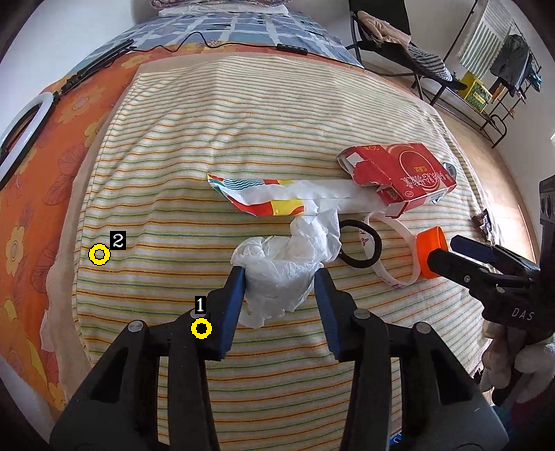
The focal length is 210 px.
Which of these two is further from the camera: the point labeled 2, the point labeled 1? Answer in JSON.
{"estimate": "point labeled 2"}
